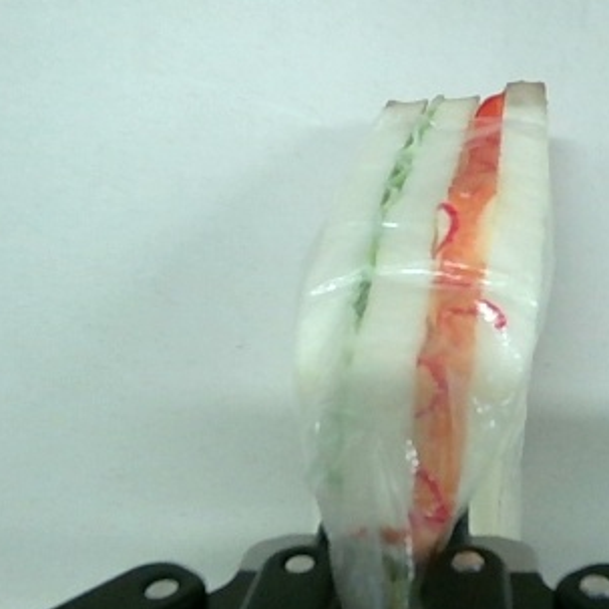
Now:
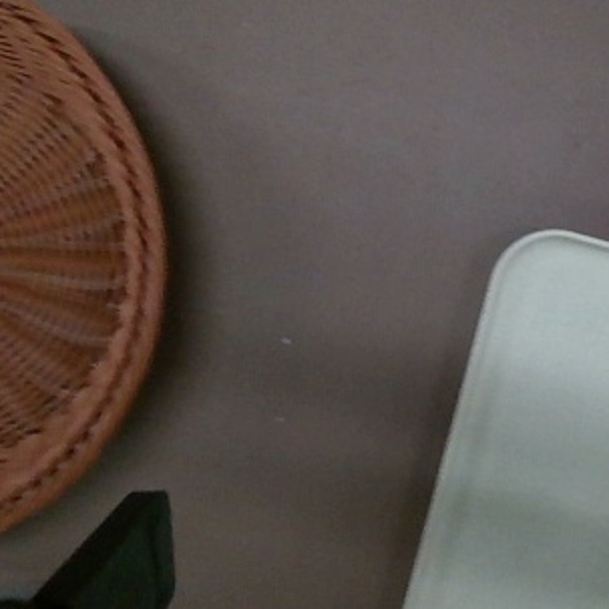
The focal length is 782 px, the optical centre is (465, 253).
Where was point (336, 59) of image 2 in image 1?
out of view
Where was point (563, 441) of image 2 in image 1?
[11, 236]
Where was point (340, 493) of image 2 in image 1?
out of view
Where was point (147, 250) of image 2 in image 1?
out of view
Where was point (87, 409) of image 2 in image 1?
out of view
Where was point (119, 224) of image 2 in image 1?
out of view
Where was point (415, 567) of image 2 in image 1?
out of view
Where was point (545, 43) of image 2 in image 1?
out of view
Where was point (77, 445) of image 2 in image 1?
out of view
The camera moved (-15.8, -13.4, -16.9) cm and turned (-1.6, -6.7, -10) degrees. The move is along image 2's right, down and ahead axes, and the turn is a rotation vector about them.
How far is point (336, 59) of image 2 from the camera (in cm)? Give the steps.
Same point in image 1: out of view, so can't triangulate
Depth by eye ≈ 41.7 cm
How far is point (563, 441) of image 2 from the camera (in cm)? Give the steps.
Same point in image 1: (11, 236)
Lens distortion: small
With the camera's turn undone = (11, 236) rotated by (1.6, 6.7, 10) degrees = (136, 149)
Disparity in x = 136 - 563 = -427 px
Pixels from centre = 136 - 465 = -329 px
Depth = (focal length · move right - pixels from centre · move ahead) / disparity = (782 · (-15.8) - (-329) · (-16.9)) / (-427) = (-12355.6 - 5560.1) / (-427) = -17915.7 / (-427) = 42.0 cm
